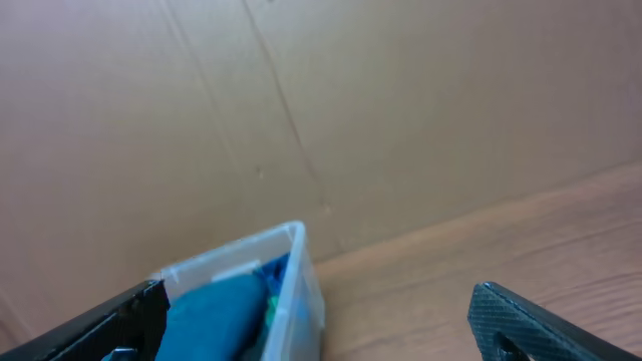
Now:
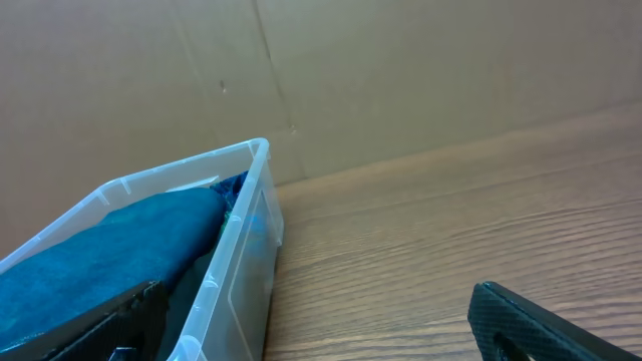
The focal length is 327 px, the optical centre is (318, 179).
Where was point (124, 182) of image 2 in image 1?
[174, 272]
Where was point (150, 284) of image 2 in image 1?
on the gripper
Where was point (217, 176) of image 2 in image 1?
[257, 261]
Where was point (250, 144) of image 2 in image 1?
[287, 229]
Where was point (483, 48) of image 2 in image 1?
[499, 115]
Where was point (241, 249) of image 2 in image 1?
[289, 343]
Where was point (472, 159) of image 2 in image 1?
[509, 223]
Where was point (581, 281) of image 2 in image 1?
out of view
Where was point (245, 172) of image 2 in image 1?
[284, 257]
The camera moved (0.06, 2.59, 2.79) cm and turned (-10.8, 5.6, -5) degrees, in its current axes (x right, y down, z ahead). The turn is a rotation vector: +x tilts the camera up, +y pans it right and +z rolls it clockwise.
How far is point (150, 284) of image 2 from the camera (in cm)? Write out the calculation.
In image 1: it moves with the camera, so can't triangulate
Depth ~ 8.8 cm
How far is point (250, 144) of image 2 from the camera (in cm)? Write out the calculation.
In image 1: (287, 229)
Lens distortion: small
With the camera's turn undone = (287, 229) rotated by (10.8, -5.6, 5) degrees = (253, 163)
Parallax in y = 163 - 144 = 19 px
Pixels from centre = 163 - 179 = -16 px
Depth = (focal length * move down - pixels from centre * move ahead) / parallax = (327 * 2.59 - (-16) * 2.79) / 19 = (846.93 - (-44.64)) / 19 = 891.57 / 19 = 46.9 cm
